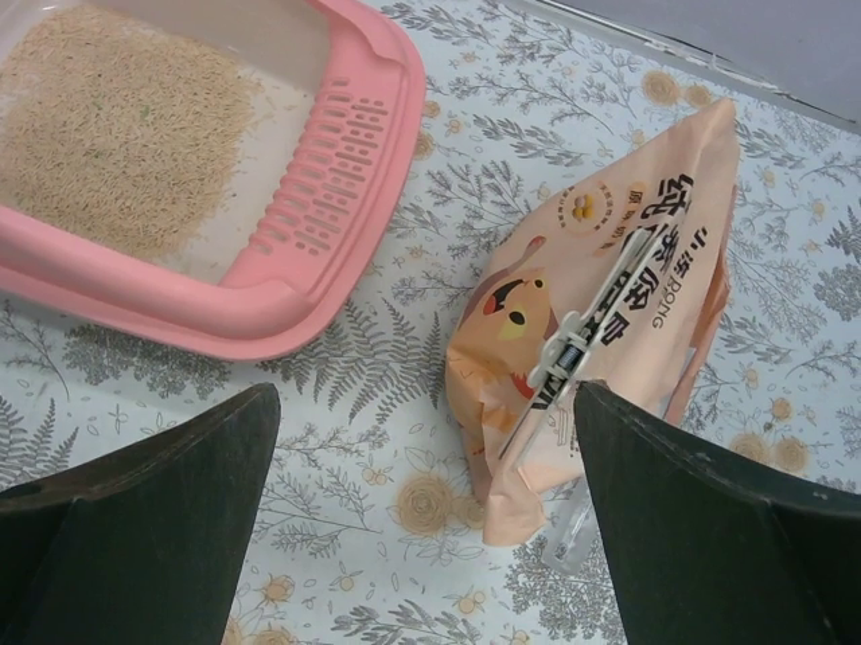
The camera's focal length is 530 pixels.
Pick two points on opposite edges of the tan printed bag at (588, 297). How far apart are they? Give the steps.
Physical size ≈ 17.1 cm
Endpoints: (526, 216), (680, 415)
Size in the image = √((680 − 526)² + (415 − 216)²) = 252 px
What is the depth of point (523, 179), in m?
0.47
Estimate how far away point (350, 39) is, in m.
0.36
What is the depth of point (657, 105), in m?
0.51
